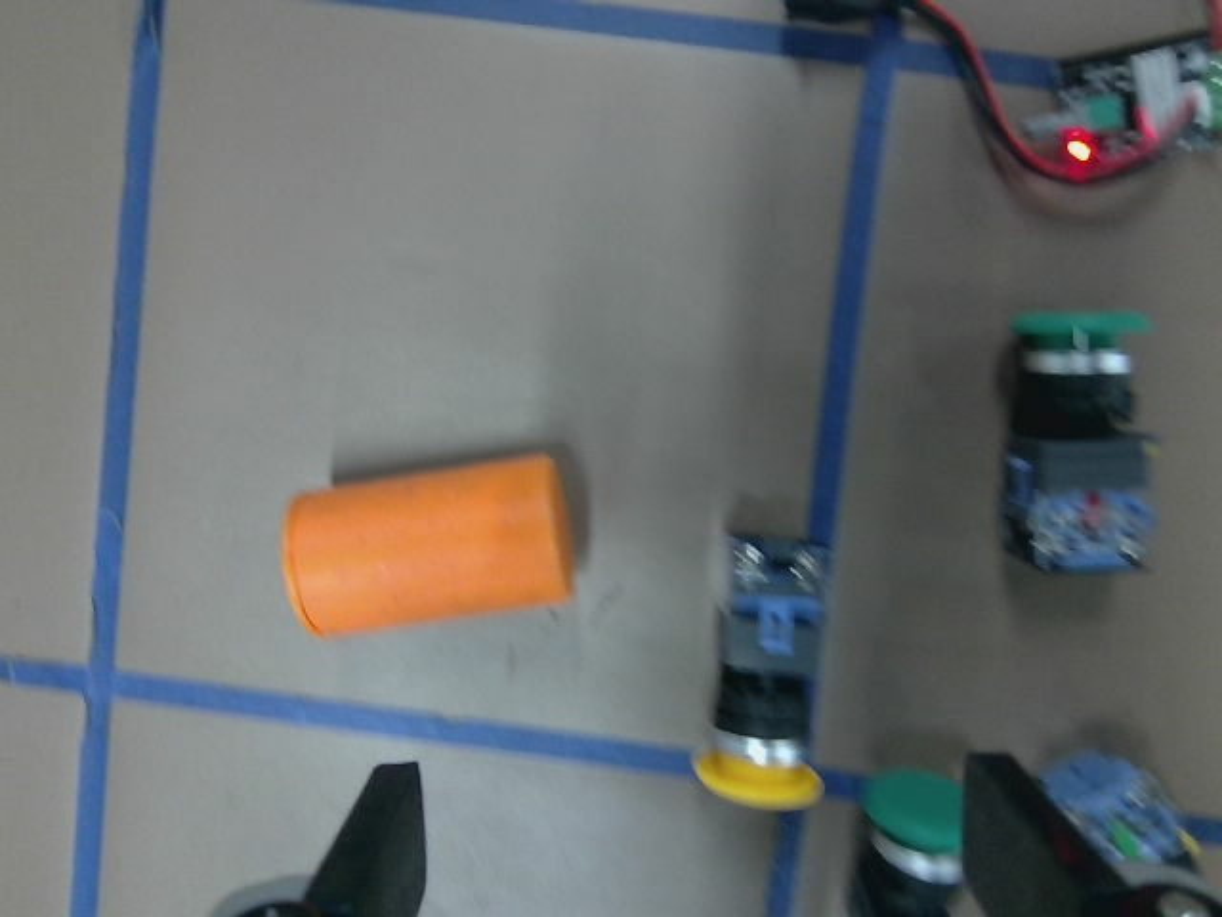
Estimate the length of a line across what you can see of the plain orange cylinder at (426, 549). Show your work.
Real span: about 4.4 cm
Opposite edges: (415, 475), (437, 618)
Span in the image = sqrt((437 - 415)^2 + (618 - 475)^2) = 145 px
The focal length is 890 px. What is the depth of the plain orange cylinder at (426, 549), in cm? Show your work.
Distance = focal length * real span / span in the image = 890 * 4.4 / 145 = 27.0 cm
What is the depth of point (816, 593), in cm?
26.5
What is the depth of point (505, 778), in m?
0.307
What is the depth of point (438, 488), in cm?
26.6
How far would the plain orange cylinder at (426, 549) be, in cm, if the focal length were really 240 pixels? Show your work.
Distance = focal length * real span / span in the image = 240 * 4.4 / 145 = 7.3 cm
